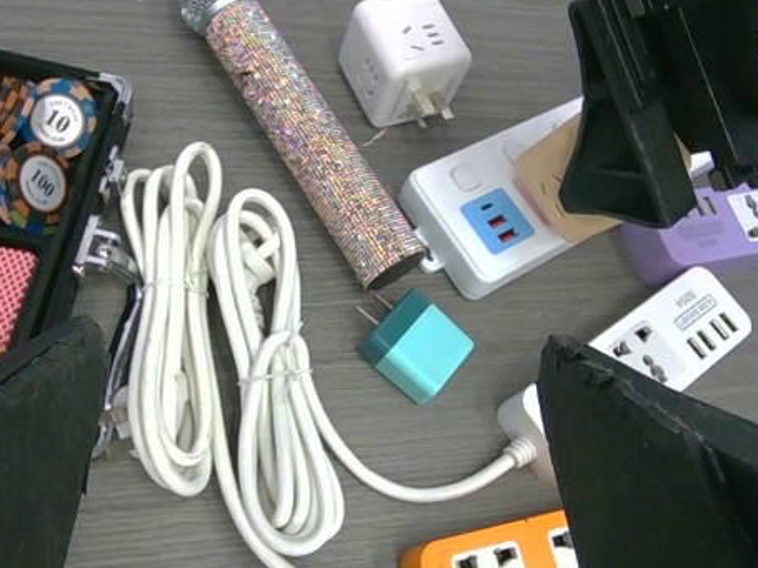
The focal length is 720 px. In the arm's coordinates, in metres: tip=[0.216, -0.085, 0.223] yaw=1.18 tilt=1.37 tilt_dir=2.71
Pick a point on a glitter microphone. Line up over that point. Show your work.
Glitter microphone: pixel (222, 12)
Where the gripper would land: (236, 508)
Gap right in the picture ≈ -0.028 m
Gap up in the picture ≈ 0.272 m
Picture right, in the arm's axes = (cos(yaw), sin(yaw)) = (cos(1.18), sin(1.18)) = (0.381, 0.925)
Picture up, in the arm's axes = (-sin(yaw), cos(yaw)) = (-0.925, 0.381)
Move = gap right × picture right + gap up × picture up = -0.028 × (0.381, 0.925) + 0.272 × (-0.925, 0.381) = (-0.262, 0.078) m
Target = tip + move = (0.216, -0.085) + (-0.262, 0.078) = (-0.046, -0.007) m
Length of the move = √((-0.262)² + 0.078²) = 0.273 m
Already lined up (within 0.02 m)? 0.273 ≥ 0.02, so no
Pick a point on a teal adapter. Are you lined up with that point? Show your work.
Teal adapter: pixel (418, 345)
Where the gripper would land: (236, 508)
Gap right in the picture ≈ 0.086 m
Gap up in the picture ≈ 0.081 m
Picture right, in the arm's axes = (cos(yaw), sin(yaw)) = (cos(1.18), sin(1.18)) = (0.381, 0.925)
Picture up, in the arm's axes = (-sin(yaw), cos(yaw)) = (-0.925, 0.381)
Move = gap right × picture right + gap up × picture up = 0.086 × (0.381, 0.925) + 0.081 × (-0.925, 0.381) = (-0.042, 0.110) m
Target = tip + move = (0.216, -0.085) + (-0.042, 0.110) = (0.174, 0.025) m
Length of the move = √((-0.042)² + 0.110²) = 0.118 m
Lined up (within 0.02 m)? 0.118 ≥ 0.02, so no
